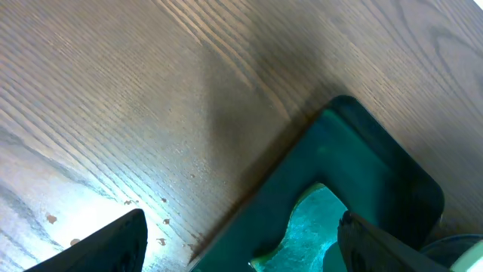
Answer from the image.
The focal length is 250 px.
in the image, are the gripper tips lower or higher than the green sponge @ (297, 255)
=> Higher.
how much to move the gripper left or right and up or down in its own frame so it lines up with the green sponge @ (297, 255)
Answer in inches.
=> Right by 2.2 in; down by 5.8 in.
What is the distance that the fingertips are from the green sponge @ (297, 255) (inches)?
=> 7.3 in.
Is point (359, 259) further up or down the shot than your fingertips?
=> Down.
